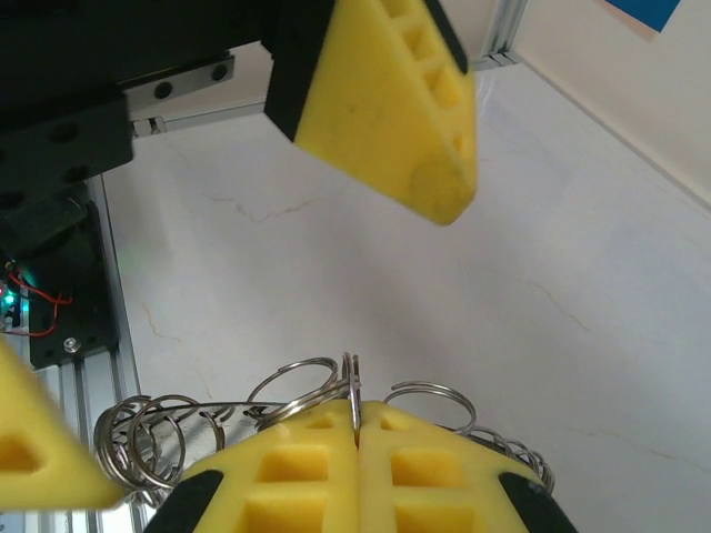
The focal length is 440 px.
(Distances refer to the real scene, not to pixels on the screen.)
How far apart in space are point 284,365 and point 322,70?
31.8 centimetres

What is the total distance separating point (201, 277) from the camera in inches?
17.80

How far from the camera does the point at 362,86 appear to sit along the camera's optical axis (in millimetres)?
112

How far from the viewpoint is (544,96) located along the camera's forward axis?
0.714 meters

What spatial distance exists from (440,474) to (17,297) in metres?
0.480

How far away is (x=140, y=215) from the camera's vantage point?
0.498m

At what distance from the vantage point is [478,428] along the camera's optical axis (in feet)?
1.214

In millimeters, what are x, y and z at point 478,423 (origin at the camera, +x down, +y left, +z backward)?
(137, -109, -379)

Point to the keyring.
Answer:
[353,389]

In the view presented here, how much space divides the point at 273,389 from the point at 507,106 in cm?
56.7

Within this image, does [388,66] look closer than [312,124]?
Yes

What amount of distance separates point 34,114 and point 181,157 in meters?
0.504

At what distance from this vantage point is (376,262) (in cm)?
47.9

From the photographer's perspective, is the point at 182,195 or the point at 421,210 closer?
the point at 421,210

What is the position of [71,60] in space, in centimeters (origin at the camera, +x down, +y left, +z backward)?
(-4.5, 6.1, -9.3)

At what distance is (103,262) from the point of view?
44.7 centimetres

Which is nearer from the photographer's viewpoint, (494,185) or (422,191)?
(422,191)

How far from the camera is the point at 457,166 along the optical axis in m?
0.105
